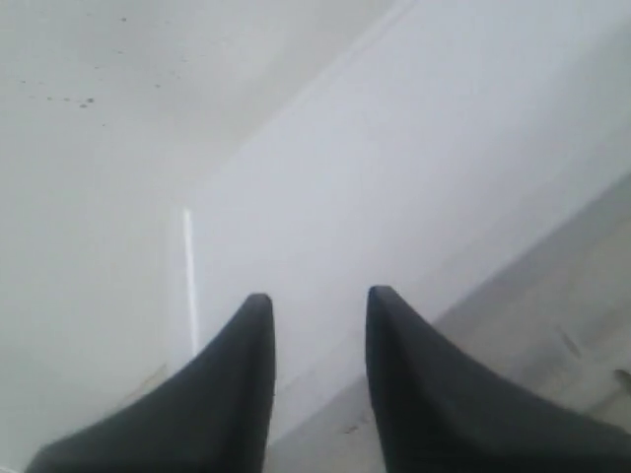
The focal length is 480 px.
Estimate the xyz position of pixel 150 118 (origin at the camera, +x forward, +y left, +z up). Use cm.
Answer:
(50.2, 16.8, 9.9)

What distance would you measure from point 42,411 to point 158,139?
0.45 m

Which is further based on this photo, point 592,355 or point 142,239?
point 142,239

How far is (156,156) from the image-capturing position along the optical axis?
0.53 m

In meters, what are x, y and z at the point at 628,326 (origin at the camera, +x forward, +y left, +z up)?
(0.261, -0.168, -0.060)

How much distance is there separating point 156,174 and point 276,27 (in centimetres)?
20.6

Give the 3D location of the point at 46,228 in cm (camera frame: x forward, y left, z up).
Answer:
(55.0, 30.0, -1.5)

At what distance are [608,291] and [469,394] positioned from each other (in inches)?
8.45

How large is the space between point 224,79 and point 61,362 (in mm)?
446

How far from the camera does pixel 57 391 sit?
2.232 ft

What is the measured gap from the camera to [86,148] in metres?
0.51

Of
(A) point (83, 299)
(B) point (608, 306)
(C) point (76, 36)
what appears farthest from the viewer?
(A) point (83, 299)

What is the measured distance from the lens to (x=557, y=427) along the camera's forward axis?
0.06 meters

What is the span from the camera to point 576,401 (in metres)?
0.28

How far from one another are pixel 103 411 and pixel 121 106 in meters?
0.47

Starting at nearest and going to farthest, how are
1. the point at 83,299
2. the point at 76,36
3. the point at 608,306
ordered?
the point at 608,306
the point at 76,36
the point at 83,299

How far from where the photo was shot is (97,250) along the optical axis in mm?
579

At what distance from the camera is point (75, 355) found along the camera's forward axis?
25.82 inches

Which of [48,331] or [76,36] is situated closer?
[76,36]

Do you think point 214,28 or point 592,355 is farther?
point 214,28

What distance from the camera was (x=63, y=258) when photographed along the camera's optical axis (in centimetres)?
57.7

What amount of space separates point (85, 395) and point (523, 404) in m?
0.75

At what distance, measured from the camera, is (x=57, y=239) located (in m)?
0.56
